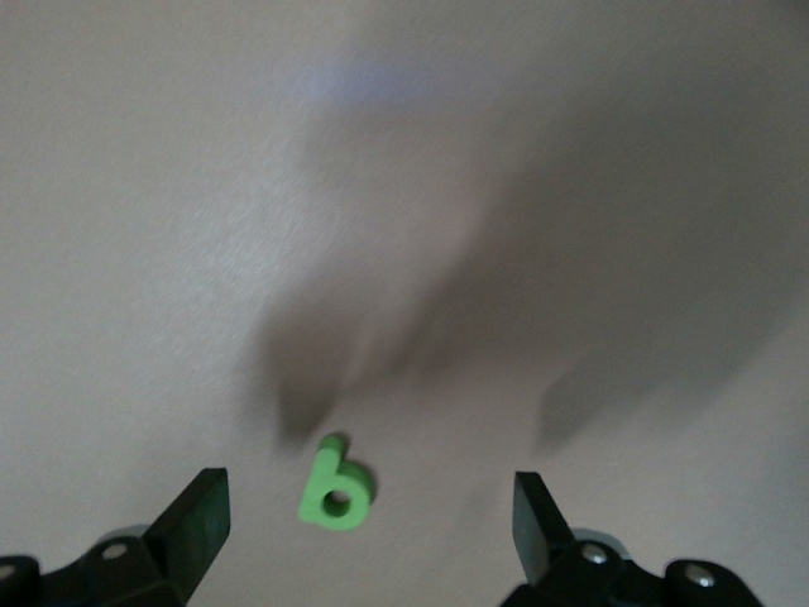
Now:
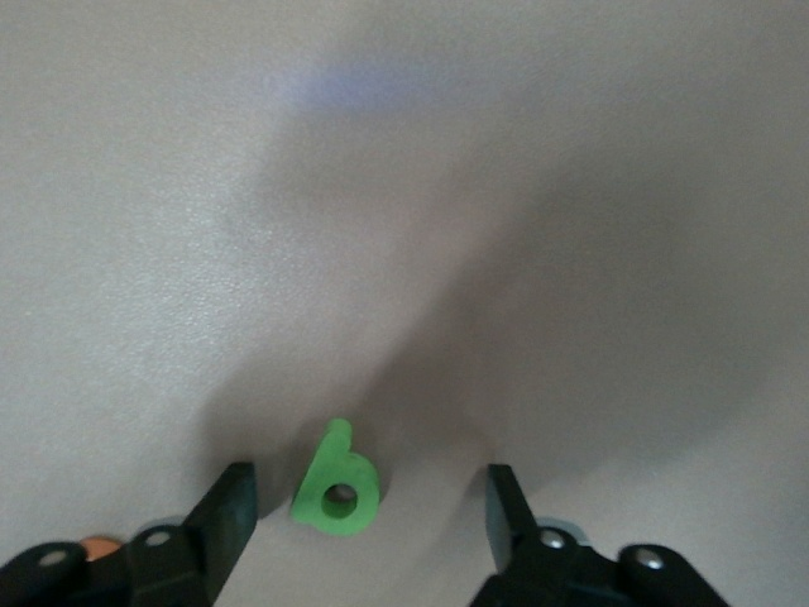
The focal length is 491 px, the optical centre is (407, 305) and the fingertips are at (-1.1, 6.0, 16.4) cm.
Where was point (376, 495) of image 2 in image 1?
[367, 497]
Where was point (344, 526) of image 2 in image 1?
[342, 523]
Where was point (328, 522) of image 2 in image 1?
[327, 520]
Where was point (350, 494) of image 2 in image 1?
[344, 498]
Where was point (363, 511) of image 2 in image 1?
[357, 511]
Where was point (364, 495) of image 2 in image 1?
[357, 498]
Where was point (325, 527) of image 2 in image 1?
[325, 524]
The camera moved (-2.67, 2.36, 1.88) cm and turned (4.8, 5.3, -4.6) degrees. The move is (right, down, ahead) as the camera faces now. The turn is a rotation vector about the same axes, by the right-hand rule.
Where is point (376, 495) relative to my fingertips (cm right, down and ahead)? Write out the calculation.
Same point in image 1: (367, 497)
Lens distortion: small
Without the rotation = (367, 497) rotated by (-4.8, -5.3, 4.6) degrees = (301, 543)
Disparity in x = 301 - 376 = -75 px
Pixels from centre = 301 - 407 = -106 px
Depth = (focal length · move right - pixels from centre · move ahead) / disparity = (491 · (-2.67) - (-106) · 1.88) / (-75) = (-1310.97 - (-199.28)) / (-75) = -1111.69 / (-75) = 14.8 cm
Right of the camera = (x - centre x) · depth / focal length = (376 - 407) · 14.8 / 491 = -0.9 cm
Down from the camera = (y - centre y) · depth / focal length = (495 - 305) · 14.8 / 491 = 5.7 cm
Offset = (right, down, depth) - fingertips = (-0.9, 5.7, 14.8) - (-1.1, 6.0, 16.4) = (0.2, -0.3, -1.6) cm
Between the fingers? yes
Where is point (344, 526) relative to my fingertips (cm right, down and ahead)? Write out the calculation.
Same point in image 1: (342, 523)
Lens distortion: small
Without the rotation = (342, 523) rotated by (-4.8, -5.3, 4.6) degrees = (271, 571)
Disparity in x = 271 - 344 = -73 px
Pixels from centre = 271 - 407 = -136 px
Depth = (focal length · move right - pixels from centre · move ahead) / disparity = (491 · (-2.67) - (-136) · 1.88) / (-73) = (-1310.97 - (-255.68)) / (-73) = -1055.29 / (-73) = 14.5 cm
Right of the camera = (x - centre x) · depth / focal length = (344 - 407) · 14.5 / 491 = -1.9 cm
Down from the camera = (y - centre y) · depth / focal length = (526 - 305) · 14.5 / 491 = 6.5 cm
Offset = (right, down, depth) - fingertips = (-1.9, 6.5, 14.5) - (-1.1, 6.0, 16.4) = (-0.8, 0.5, -1.9) cm
Between the fingers? yes
